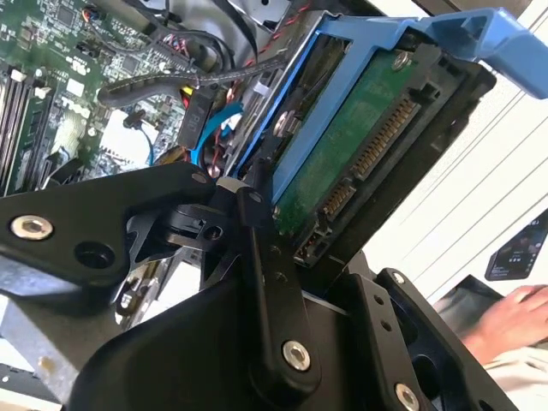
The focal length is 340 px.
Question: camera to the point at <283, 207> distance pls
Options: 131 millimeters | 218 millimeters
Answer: 131 millimeters

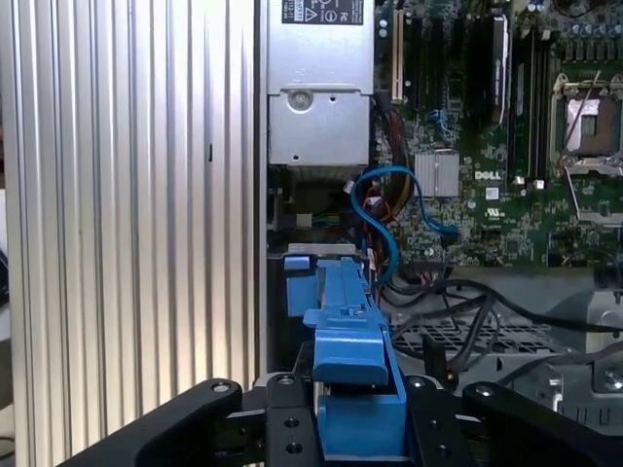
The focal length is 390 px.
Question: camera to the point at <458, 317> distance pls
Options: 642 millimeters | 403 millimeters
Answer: 403 millimeters

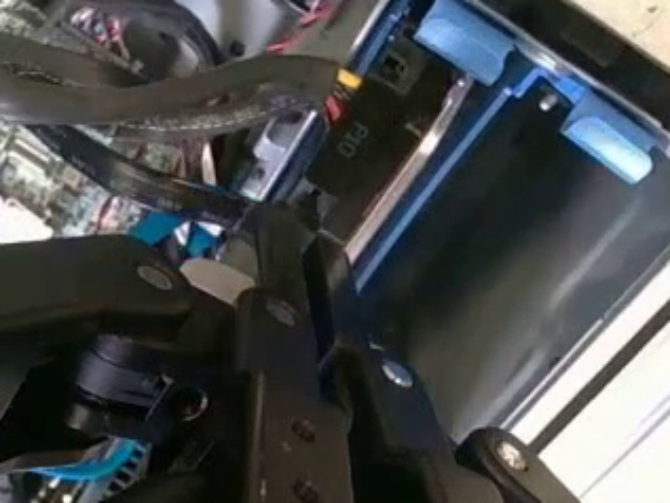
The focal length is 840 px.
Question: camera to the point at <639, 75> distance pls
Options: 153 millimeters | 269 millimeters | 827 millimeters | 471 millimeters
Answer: 153 millimeters

